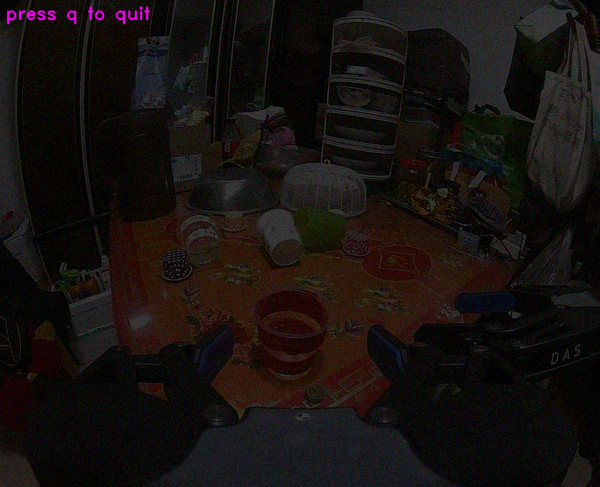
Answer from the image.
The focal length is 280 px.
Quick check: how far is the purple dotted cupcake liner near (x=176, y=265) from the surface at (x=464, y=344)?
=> About 37.2 cm apart.
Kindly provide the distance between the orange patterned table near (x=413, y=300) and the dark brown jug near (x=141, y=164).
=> Straight line: 59.9 cm.
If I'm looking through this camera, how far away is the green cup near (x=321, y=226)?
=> About 47.7 cm.
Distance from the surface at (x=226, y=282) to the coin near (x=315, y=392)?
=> Estimated: 21.7 cm.
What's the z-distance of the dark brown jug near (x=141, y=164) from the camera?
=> Depth: 53.3 cm.
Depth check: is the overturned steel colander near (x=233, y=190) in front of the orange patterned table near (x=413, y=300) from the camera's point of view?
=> nope
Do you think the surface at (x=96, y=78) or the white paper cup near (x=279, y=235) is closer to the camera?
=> the white paper cup near (x=279, y=235)
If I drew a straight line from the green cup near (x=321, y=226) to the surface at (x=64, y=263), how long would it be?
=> Roughly 115.8 cm in a straight line.
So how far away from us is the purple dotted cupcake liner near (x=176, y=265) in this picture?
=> That's 38.0 cm.
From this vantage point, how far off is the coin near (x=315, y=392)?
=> Around 24.2 cm.
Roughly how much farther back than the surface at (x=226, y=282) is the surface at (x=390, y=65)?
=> The surface at (x=390, y=65) is farther by 26.2 cm.
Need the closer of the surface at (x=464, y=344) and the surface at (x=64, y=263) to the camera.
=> The surface at (x=464, y=344), I think.
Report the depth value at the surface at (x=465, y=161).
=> Roughly 100.5 cm from the viewpoint.
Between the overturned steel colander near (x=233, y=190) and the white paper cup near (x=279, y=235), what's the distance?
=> Just about 26.9 cm.
